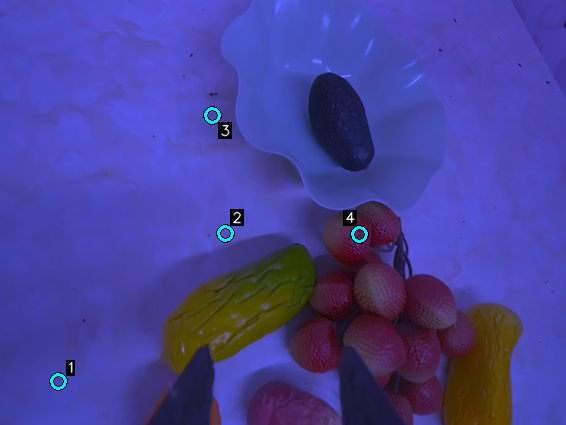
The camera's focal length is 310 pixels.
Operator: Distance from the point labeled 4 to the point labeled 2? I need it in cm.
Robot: 11 centimetres.
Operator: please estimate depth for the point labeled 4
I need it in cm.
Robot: 24 centimetres.
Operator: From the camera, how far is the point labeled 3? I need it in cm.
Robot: 29 centimetres.
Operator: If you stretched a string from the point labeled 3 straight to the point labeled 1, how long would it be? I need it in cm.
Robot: 22 centimetres.
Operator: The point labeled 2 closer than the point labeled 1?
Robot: Nope.
